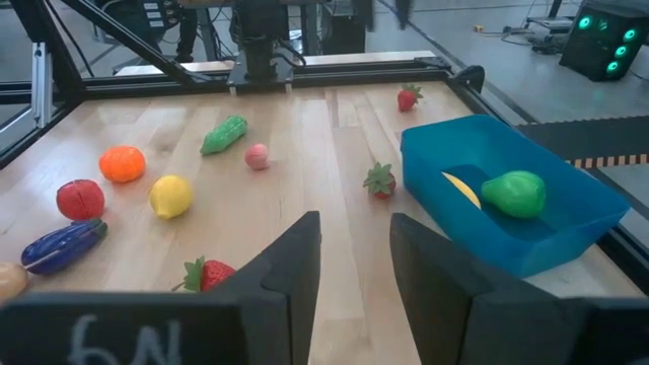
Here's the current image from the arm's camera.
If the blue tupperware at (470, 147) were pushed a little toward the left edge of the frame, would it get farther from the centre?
no
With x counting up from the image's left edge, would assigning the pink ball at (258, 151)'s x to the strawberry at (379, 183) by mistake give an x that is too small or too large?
too small
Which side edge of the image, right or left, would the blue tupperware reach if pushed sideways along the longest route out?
left
